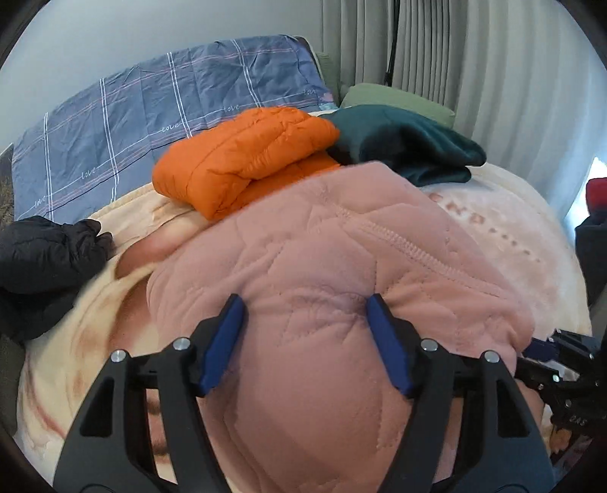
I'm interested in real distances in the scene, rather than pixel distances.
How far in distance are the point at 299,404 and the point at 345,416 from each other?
0.019 metres

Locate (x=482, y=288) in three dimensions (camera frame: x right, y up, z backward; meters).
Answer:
(0.100, -0.026, -0.101)

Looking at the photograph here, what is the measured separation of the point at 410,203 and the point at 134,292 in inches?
11.14

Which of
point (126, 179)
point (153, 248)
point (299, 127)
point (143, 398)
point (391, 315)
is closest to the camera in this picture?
point (143, 398)

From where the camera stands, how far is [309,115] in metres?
0.326

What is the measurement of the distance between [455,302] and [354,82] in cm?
145.3

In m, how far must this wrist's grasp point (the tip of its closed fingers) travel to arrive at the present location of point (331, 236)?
0.041

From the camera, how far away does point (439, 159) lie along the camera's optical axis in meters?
0.310

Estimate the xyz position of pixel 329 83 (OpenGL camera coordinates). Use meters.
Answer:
(0.141, 0.857, -1.055)

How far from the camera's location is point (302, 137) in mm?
295

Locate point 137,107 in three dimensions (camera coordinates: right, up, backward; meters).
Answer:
(-0.629, 0.511, -0.605)

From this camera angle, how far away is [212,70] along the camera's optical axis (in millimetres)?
717

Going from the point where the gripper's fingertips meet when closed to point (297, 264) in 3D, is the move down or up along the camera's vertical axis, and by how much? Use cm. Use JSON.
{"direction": "up", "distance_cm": 2.3}

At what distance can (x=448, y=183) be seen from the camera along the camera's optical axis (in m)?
0.328

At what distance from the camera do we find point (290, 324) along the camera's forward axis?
101mm

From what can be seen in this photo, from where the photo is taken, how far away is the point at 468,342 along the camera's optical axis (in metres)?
0.085

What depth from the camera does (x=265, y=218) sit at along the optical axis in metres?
0.151

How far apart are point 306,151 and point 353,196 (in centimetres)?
18.1

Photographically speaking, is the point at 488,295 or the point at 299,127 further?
the point at 299,127

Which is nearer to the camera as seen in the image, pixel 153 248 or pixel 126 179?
pixel 153 248

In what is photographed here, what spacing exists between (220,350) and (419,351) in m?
0.075

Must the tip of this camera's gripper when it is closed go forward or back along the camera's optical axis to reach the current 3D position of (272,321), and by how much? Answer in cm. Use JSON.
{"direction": "back", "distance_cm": 2.8}

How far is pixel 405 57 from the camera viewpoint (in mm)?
785

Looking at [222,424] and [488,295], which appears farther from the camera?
[488,295]

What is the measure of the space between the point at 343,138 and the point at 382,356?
1.102 feet

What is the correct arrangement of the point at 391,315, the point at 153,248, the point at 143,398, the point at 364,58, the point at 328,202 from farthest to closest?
the point at 364,58 → the point at 153,248 → the point at 328,202 → the point at 391,315 → the point at 143,398

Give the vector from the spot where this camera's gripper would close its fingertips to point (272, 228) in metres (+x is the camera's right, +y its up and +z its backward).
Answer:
(-0.019, 0.043, -0.013)
